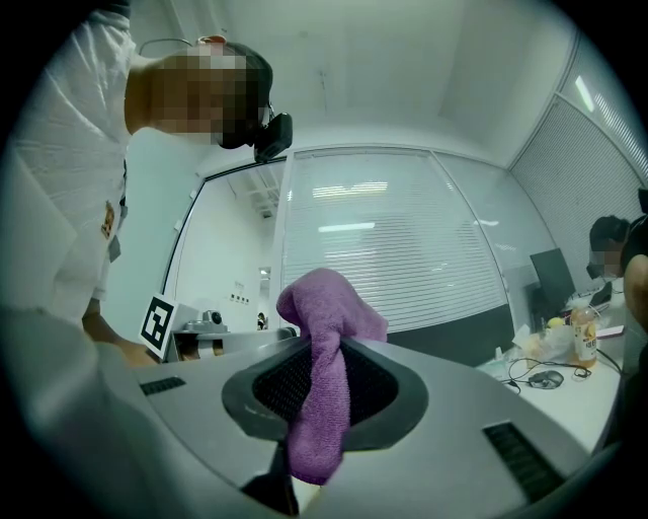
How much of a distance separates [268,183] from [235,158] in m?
1.331

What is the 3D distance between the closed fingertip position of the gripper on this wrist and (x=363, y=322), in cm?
4.0

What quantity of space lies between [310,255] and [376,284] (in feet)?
1.145

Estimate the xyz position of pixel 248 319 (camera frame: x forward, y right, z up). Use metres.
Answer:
(2.243, -1.263, -0.956)

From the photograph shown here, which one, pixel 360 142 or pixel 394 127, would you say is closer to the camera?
pixel 360 142

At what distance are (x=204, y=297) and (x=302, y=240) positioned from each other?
1432 mm

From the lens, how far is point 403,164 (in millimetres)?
1082

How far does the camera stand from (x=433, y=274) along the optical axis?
681 mm

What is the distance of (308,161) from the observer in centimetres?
115.1

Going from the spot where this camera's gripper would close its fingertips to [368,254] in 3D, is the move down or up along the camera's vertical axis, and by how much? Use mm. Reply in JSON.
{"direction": "up", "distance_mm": 83}

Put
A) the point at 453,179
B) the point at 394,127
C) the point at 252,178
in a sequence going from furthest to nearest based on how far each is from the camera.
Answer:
the point at 252,178
the point at 394,127
the point at 453,179

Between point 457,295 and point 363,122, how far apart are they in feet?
6.511

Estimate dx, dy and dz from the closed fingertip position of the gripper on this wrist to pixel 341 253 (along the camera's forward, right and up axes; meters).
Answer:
(0.656, 0.084, 0.088)

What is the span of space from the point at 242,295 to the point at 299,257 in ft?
6.350

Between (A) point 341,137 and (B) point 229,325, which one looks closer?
(A) point 341,137

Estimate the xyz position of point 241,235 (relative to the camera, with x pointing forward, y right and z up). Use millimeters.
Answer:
(2351, -1419, 423)

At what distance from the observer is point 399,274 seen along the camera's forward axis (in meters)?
0.697

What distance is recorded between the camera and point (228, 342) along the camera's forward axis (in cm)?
12.7

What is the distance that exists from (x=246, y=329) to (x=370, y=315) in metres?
2.590

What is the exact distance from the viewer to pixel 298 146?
3.893 ft

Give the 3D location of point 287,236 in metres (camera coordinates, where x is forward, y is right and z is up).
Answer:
(0.830, -0.219, 0.135)

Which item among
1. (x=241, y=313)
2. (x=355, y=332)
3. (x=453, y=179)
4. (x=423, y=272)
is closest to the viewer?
(x=355, y=332)

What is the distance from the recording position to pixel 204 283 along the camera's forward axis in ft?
4.670

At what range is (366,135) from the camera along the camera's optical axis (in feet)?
4.036

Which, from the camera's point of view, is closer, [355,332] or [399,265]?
[355,332]

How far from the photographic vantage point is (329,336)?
0.325ft

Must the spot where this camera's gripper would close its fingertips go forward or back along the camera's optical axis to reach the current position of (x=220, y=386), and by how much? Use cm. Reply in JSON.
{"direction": "back", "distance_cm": 6.7}
